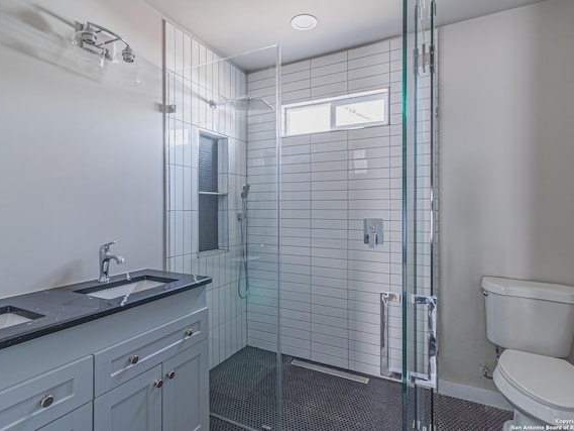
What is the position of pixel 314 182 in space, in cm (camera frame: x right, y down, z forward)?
(23, -28, 267)

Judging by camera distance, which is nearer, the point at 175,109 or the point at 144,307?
the point at 144,307

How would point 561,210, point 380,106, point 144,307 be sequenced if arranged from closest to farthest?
point 144,307, point 561,210, point 380,106

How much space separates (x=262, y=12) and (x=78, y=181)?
60.1 inches

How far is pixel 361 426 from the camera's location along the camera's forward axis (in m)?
1.92

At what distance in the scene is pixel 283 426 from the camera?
190 cm

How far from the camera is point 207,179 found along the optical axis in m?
2.23

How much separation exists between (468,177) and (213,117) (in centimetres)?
182

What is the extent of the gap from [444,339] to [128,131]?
250cm

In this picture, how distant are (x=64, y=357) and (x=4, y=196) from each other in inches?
29.0

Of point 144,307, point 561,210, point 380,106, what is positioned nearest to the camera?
point 144,307

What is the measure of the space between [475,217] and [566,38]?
1.17 metres

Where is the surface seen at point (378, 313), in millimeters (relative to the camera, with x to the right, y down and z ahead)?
(705, 756, 2430)

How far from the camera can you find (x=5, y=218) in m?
1.25

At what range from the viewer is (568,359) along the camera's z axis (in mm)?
1930

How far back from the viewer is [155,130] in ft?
6.48

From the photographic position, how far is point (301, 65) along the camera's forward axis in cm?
272

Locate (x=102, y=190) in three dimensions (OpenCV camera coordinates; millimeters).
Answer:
(-998, -136, 1638)

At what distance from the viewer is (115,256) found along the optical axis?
1.49 metres

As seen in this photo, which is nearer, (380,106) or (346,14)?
(346,14)

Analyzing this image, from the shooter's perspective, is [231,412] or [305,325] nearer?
[231,412]

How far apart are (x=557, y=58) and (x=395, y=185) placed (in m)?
1.17

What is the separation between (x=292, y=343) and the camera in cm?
278
